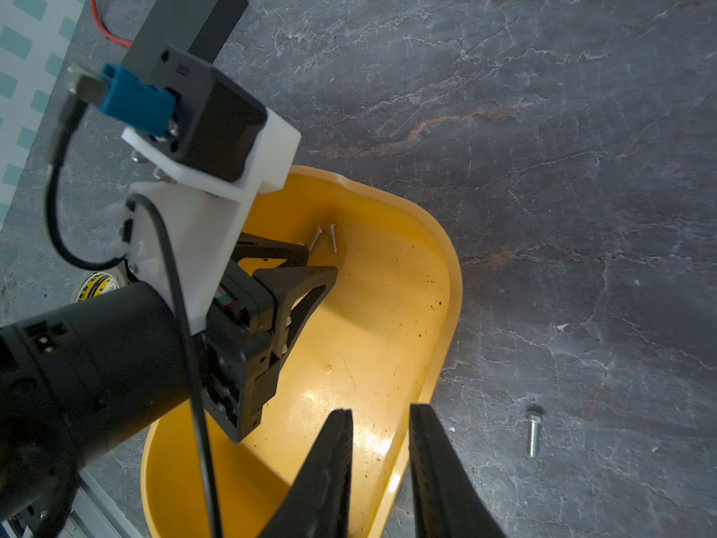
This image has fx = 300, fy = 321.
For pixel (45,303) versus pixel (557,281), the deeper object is pixel (45,303).
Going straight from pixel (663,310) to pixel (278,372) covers 21.8 centimeters.
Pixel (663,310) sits 16.1 centimeters from the camera.
